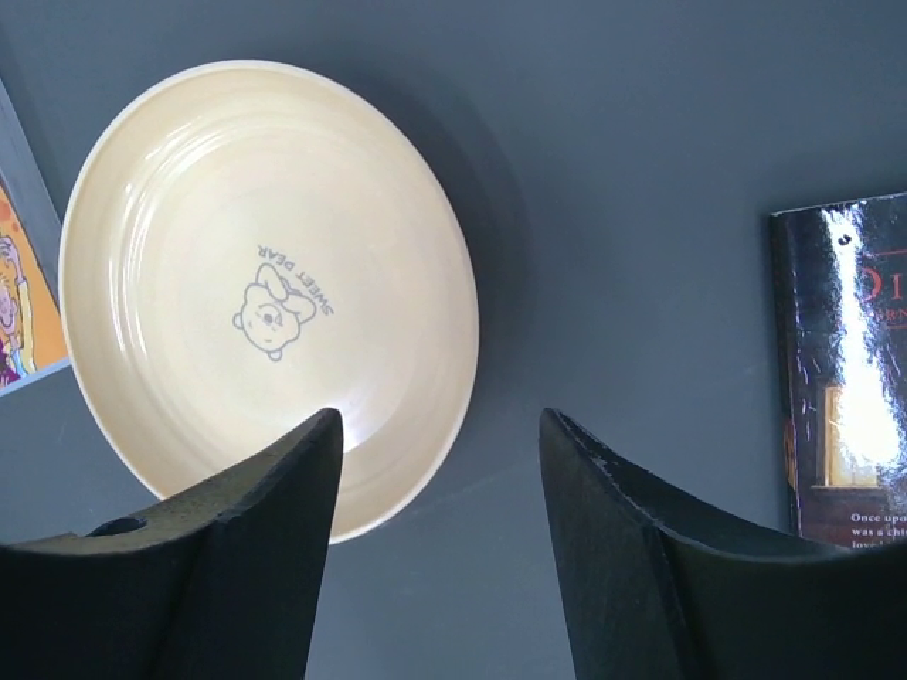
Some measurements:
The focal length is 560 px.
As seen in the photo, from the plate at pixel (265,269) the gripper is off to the right.
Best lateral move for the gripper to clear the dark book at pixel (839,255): left.
